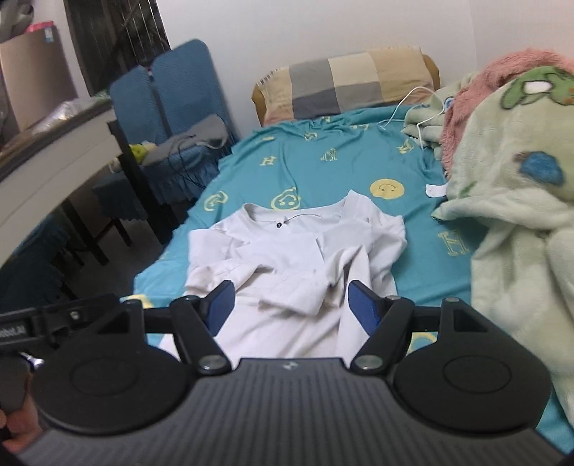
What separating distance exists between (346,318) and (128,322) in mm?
197

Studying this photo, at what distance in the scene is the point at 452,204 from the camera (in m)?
0.342

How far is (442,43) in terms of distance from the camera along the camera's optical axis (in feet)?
2.883

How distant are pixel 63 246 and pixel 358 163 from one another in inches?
73.83

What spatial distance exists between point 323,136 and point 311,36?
0.648 m

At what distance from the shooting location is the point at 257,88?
113.0cm

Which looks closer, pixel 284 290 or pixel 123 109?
pixel 284 290

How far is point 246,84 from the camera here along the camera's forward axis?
1.233m

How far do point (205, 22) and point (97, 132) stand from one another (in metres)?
0.872

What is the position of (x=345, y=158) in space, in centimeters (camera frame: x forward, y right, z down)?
(63.2, 13.4, -15.8)

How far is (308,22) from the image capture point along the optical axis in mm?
976

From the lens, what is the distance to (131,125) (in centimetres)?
132.6

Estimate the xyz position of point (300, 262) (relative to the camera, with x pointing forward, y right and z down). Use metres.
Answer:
(0.357, 0.013, 0.054)

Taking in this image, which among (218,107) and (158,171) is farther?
(218,107)

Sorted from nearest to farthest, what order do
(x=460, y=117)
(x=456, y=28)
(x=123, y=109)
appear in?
(x=460, y=117)
(x=456, y=28)
(x=123, y=109)

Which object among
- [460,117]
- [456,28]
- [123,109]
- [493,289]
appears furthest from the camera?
[123,109]

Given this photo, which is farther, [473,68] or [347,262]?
[473,68]

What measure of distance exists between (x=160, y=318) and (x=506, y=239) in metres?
0.340

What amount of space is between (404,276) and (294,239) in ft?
0.542

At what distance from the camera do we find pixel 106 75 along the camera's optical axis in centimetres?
135.6

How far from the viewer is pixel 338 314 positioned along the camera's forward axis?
24.8 cm

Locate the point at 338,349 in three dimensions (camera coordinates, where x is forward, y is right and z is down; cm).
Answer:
(21.1, 4.1, 11.0)

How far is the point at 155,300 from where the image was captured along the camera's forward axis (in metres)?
0.371
